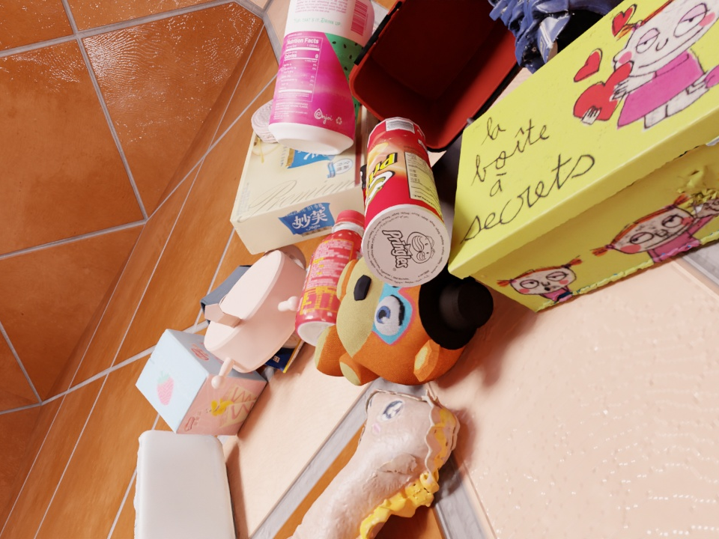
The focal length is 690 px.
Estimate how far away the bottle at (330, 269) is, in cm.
66.1
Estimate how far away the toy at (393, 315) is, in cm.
49.8
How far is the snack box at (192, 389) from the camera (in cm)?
77.5
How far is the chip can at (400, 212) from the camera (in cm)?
49.8
